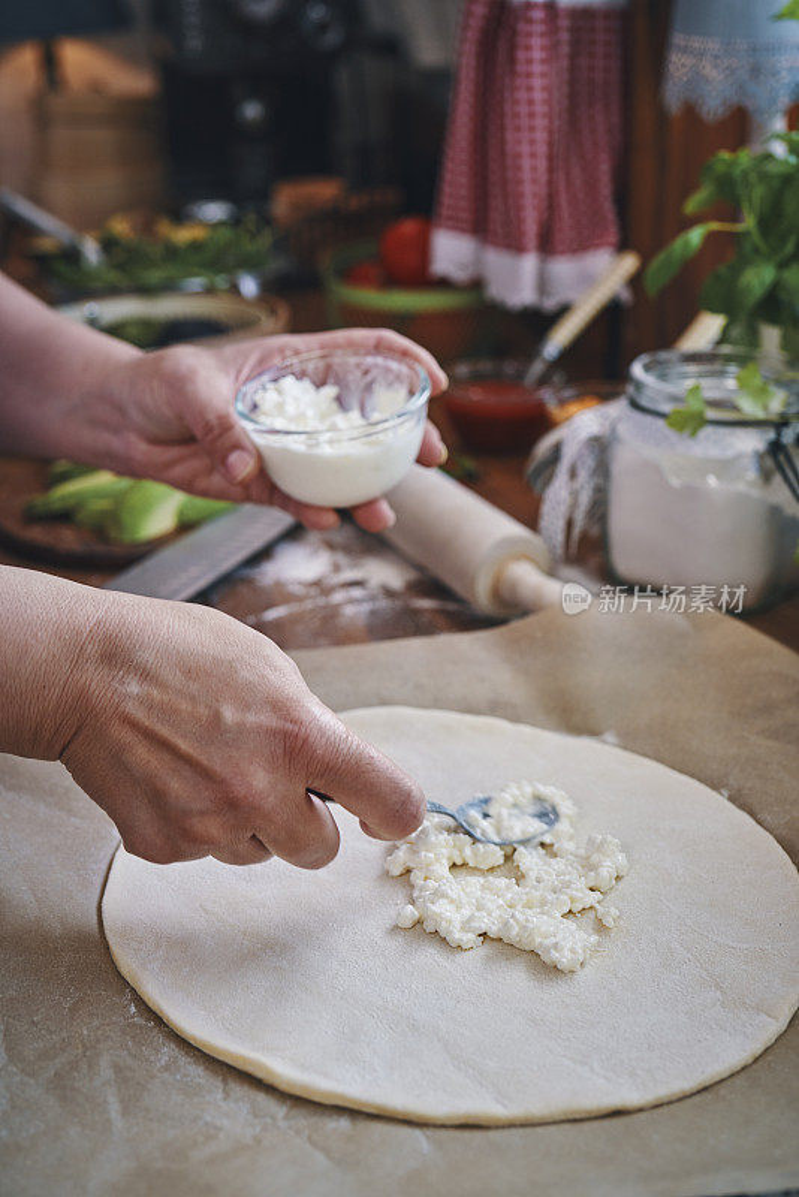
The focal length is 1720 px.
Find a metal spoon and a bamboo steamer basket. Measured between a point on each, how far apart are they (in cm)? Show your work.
Metal spoon: pixel (479, 808), depth ≈ 82.0 cm
Bamboo steamer basket: pixel (98, 156), depth ≈ 192.3 cm
Gap in the image plane ≈ 70.5 cm
Depth gap = 192.3 − 82.0 = 110.3 cm
Total distance = √(gap in the image plane² + depth gap²) = √(70.5² + 110.3²) = 130.9 cm
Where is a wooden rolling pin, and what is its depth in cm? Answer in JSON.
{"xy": [472, 545], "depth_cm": 93.8}
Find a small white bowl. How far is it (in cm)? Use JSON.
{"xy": [346, 448], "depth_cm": 88.3}
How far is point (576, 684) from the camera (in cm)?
88.9
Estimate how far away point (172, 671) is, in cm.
72.1
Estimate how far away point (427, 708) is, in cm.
89.4
